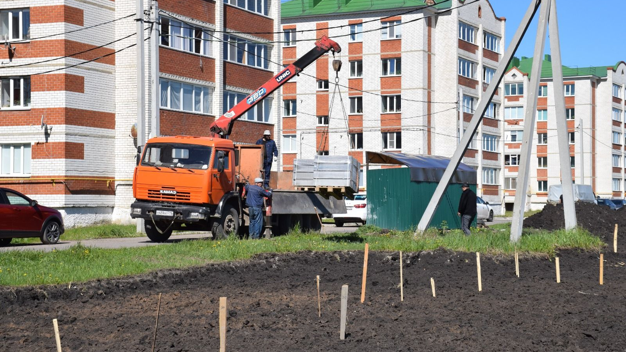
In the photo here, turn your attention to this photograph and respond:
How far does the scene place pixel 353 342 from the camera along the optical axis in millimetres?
7684

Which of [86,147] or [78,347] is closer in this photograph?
[78,347]

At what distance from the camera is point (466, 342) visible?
25.4 feet

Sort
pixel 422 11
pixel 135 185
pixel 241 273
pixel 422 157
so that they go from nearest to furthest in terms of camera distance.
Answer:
pixel 241 273 < pixel 135 185 < pixel 422 157 < pixel 422 11

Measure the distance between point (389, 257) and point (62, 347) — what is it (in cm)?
900

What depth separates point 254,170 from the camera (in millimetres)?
20391

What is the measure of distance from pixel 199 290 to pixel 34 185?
60.8 ft

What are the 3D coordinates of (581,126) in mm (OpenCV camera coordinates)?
(20534, -3759, 56812)

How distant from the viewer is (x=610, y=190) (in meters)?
74.6

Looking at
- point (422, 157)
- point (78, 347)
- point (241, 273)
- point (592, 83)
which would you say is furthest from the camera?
point (592, 83)

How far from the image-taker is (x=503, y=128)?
195ft

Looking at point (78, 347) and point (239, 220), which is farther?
point (239, 220)

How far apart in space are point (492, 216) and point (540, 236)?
22.9 meters

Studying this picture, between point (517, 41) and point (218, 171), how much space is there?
8332 mm

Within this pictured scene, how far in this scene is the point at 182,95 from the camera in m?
30.6

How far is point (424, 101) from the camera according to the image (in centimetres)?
4997

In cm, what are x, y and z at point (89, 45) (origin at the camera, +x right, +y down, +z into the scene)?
(-857, -501, 2839)

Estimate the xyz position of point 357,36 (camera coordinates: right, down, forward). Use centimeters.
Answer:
(308, -977, 5184)

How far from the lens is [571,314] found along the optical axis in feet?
31.1

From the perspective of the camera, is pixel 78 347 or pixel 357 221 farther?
pixel 357 221

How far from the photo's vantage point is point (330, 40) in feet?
76.8

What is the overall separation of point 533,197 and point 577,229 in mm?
57153

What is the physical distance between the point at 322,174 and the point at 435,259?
12.1ft
